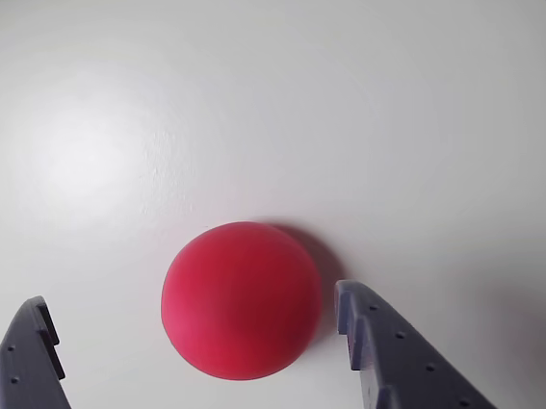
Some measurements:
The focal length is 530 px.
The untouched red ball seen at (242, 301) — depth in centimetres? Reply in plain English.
The estimated depth of the untouched red ball seen at (242, 301) from the camera is 17.7 cm.
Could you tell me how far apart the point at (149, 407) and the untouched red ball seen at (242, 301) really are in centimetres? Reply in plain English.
Taking depth into account, the point at (149, 407) and the untouched red ball seen at (242, 301) are 9.8 cm apart.
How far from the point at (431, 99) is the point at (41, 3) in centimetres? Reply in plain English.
Going straight from the point at (41, 3) to the point at (431, 99) covers 20.0 cm.
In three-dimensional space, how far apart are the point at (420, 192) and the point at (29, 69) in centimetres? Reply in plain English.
The 3D distance between the point at (420, 192) and the point at (29, 69) comes to 19.7 cm.
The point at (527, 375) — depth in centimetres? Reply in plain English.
The distance between the camera and the point at (527, 375) comes out to 22.8 cm.
